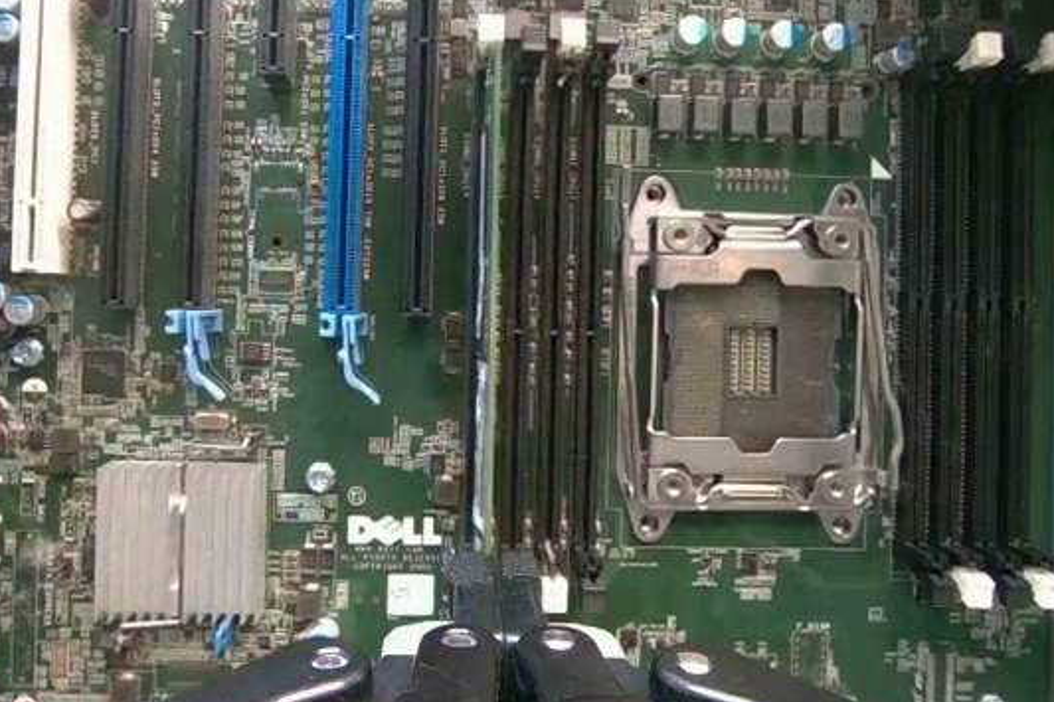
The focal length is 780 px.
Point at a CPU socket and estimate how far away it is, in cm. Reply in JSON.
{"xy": [752, 360], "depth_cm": 22.4}
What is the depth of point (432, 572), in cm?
22.3
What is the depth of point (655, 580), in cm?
22.4
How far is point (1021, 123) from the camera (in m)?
0.227
